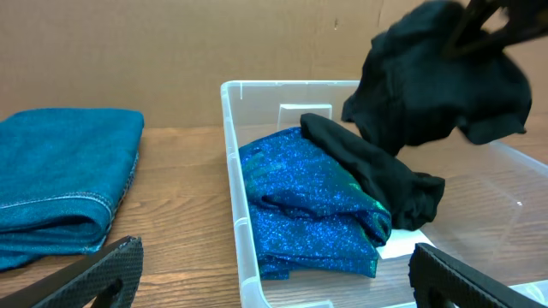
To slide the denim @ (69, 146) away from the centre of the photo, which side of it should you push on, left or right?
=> right
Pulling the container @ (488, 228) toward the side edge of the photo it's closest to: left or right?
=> right
